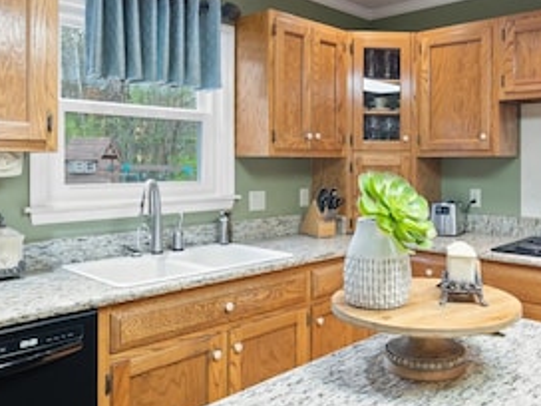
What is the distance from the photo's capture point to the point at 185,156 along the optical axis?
3.04m

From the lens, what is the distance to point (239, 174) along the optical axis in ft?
10.4

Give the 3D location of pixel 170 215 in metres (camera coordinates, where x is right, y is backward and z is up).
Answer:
(-0.49, -2.92, -0.06)

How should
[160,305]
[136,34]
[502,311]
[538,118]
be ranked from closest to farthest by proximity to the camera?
1. [502,311]
2. [160,305]
3. [136,34]
4. [538,118]

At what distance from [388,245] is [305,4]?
9.07 ft

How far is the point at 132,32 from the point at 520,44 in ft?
6.40

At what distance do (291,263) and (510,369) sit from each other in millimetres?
1521

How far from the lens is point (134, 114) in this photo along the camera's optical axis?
2.83 meters

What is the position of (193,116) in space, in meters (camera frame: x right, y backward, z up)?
(-0.38, -3.01, 0.47)

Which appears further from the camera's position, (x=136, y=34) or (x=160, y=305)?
(x=136, y=34)

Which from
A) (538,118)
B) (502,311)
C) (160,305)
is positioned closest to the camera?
(502,311)

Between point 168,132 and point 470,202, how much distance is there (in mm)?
1896

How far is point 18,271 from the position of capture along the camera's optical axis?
7.44 ft

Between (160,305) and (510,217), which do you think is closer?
(160,305)

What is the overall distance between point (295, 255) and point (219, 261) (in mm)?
395

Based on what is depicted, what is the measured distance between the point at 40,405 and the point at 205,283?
0.67 m

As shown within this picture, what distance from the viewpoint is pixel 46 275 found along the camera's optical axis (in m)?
2.33

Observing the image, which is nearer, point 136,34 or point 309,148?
point 136,34

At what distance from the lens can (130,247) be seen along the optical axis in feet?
8.99

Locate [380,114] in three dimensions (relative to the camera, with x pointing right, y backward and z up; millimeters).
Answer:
(698, -3331, 553)

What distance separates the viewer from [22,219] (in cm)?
244

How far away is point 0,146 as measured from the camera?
2.08m

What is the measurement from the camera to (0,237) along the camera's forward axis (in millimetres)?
2211
